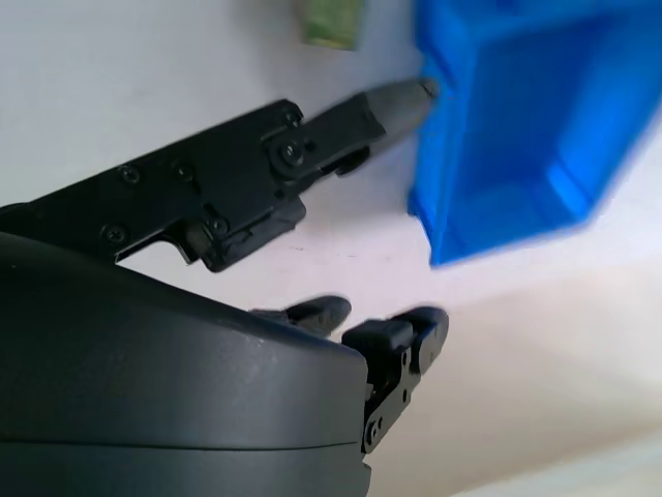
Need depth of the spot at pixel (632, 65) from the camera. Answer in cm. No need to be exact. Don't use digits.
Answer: twenty-nine centimetres
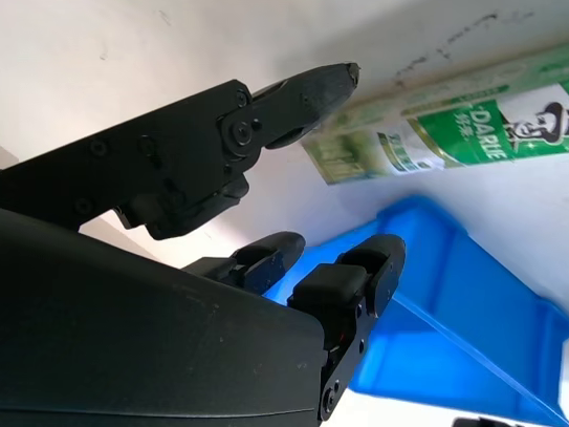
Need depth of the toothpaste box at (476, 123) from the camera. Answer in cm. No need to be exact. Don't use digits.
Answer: sixteen centimetres
